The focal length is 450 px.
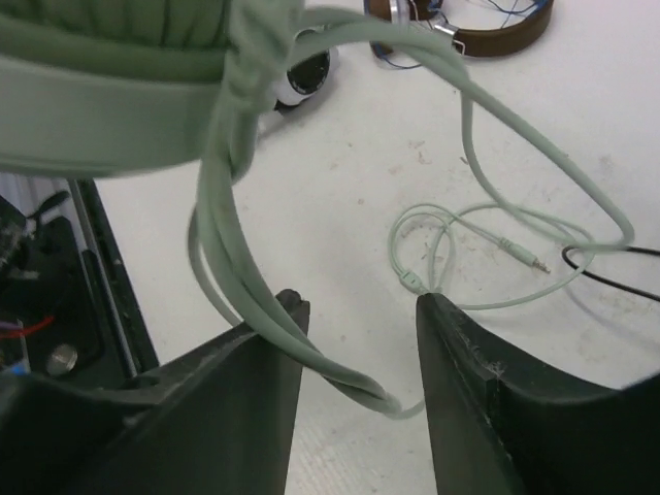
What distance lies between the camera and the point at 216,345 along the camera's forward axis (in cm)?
9.8

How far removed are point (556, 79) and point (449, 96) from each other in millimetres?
113

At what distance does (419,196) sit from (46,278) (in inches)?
14.59

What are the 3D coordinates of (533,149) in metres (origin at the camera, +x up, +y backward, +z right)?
(0.096, -0.420, 0.199)

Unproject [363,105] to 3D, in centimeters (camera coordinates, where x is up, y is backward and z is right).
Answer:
(16.3, -51.1, 3.9)

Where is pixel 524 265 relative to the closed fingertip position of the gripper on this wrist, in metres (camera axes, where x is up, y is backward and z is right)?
(0.003, -0.218, 0.155)

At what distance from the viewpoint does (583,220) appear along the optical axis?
37.1cm

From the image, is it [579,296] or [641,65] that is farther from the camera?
[641,65]

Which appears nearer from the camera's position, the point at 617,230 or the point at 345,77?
the point at 617,230

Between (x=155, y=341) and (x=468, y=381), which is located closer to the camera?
(x=468, y=381)

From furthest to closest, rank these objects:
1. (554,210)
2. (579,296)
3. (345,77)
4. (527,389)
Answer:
(345,77), (554,210), (579,296), (527,389)

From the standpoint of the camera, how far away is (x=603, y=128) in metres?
0.408

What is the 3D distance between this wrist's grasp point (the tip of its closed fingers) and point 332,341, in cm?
24.3

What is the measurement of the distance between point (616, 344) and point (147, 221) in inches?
18.61

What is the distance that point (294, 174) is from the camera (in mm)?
489

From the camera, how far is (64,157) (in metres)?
0.074

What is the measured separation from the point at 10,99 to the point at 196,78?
0.025m

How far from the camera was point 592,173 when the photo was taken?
38.9 centimetres

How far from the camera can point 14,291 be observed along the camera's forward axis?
1.425ft

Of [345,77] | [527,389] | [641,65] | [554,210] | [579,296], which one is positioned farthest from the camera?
[345,77]

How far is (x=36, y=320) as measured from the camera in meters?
0.466

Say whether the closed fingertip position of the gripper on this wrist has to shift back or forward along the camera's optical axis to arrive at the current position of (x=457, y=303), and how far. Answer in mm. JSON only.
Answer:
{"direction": "forward", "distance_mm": 219}

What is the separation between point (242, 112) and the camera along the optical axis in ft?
0.266

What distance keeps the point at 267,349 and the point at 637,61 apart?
521 mm

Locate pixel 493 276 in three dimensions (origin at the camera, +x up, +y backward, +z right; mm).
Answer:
(-25, -370, 139)

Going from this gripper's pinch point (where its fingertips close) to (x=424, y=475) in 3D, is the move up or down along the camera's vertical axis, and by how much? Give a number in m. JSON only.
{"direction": "down", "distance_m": 0.145}

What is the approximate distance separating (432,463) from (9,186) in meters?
0.684
